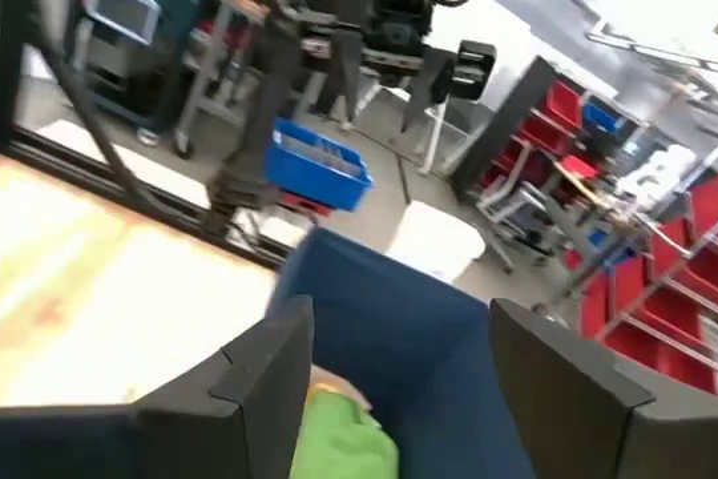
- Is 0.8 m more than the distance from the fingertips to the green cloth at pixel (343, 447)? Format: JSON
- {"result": true}
